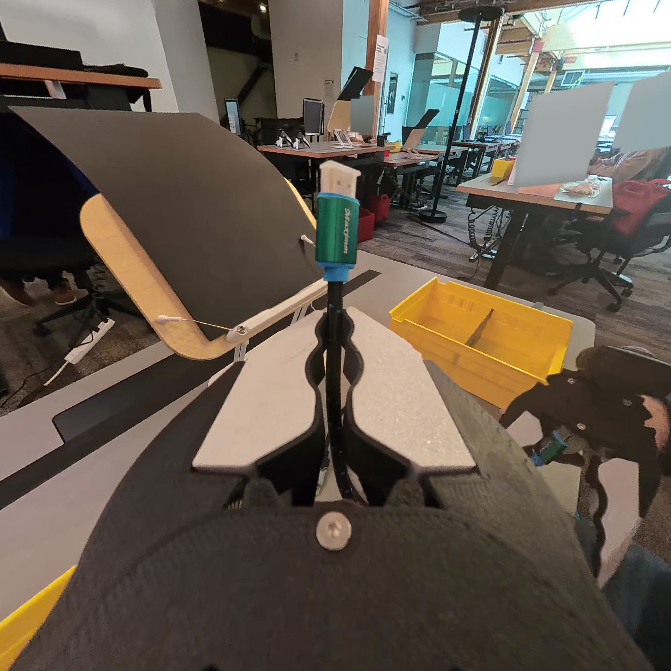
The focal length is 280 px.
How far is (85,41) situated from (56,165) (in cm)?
290.5

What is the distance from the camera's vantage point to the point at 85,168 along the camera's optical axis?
34.2cm

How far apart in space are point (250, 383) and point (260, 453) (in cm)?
2.5

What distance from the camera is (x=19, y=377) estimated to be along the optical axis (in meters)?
1.423

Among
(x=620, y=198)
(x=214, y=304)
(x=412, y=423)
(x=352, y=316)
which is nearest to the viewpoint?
(x=412, y=423)

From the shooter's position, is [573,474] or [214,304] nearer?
[214,304]

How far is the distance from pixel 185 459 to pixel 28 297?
2754mm

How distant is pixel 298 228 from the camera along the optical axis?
0.504 m

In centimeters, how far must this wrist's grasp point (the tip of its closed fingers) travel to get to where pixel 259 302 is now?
28.9

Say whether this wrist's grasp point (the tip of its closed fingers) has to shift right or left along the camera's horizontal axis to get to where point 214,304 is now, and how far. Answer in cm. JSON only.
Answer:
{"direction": "left", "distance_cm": 15.9}

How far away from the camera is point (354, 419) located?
73mm

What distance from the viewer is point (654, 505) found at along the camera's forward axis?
1.037 meters

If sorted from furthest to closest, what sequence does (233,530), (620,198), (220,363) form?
(620,198), (220,363), (233,530)

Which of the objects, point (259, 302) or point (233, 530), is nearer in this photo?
point (233, 530)

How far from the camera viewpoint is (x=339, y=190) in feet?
0.391

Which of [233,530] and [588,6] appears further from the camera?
[588,6]

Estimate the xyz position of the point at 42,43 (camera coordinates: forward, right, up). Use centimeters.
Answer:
(275.7, -286.6, 286.3)

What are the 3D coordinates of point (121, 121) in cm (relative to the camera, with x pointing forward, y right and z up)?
(42.7, -32.5, 32.4)

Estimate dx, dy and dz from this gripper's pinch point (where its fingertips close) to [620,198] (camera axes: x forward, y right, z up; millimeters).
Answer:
(1715, 1878, 893)

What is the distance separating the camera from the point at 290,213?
0.505m

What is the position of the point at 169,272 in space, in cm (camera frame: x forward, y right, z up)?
(35.0, -20.6, 7.8)

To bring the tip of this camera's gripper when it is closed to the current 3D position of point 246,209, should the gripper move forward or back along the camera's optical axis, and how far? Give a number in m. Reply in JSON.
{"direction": "forward", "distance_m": 0.309}

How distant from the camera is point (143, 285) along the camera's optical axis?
33.2 centimetres

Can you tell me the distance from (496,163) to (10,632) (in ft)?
8.681

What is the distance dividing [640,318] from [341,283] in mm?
2911

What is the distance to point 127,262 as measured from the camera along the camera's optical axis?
1.081 ft

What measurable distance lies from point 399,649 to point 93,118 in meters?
0.629
